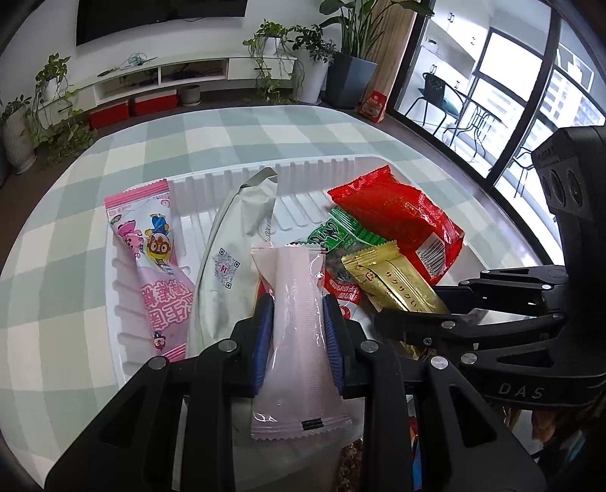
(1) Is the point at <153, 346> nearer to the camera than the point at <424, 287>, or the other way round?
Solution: The point at <153, 346>.
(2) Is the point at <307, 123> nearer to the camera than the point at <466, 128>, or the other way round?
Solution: The point at <307, 123>.
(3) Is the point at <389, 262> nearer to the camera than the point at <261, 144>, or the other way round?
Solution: The point at <389, 262>.
